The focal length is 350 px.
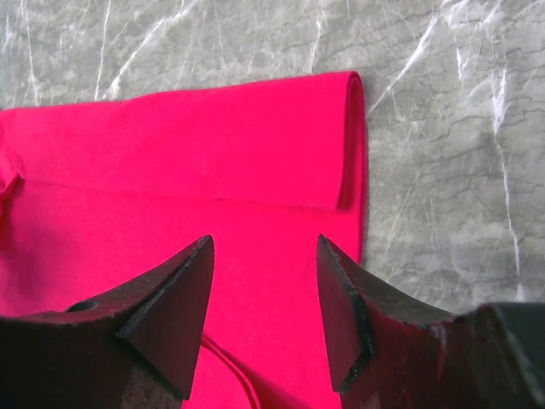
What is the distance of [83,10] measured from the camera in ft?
1.120

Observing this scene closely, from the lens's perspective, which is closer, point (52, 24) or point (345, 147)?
point (345, 147)

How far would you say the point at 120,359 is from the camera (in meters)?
0.063

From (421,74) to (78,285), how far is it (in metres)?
0.375

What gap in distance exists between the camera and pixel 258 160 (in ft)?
0.767

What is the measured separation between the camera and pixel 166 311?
8.7 centimetres

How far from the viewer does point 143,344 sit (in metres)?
0.073

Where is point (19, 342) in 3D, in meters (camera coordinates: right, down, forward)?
(-0.032, 0.017, 0.043)

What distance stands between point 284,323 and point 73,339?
0.674 feet

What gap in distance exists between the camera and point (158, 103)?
0.278 meters

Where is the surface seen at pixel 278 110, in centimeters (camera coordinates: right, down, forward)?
(0.4, -6.1, 22.3)

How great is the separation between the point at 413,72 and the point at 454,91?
0.082 feet

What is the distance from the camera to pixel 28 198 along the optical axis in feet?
1.347

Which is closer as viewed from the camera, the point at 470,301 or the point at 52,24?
the point at 470,301

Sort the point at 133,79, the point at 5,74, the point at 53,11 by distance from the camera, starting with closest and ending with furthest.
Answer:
1. the point at 133,79
2. the point at 53,11
3. the point at 5,74

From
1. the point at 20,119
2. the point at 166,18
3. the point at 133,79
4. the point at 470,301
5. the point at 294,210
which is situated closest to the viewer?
the point at 470,301

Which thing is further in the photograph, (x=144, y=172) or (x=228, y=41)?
(x=144, y=172)

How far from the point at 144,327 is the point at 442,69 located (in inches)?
7.54

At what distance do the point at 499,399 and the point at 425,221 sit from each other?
17.4cm

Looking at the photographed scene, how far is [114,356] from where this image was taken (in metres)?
0.061

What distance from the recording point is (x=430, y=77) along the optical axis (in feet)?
0.616

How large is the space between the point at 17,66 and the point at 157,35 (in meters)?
0.244

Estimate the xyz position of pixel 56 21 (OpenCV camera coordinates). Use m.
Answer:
(-0.231, -0.196, 0.366)
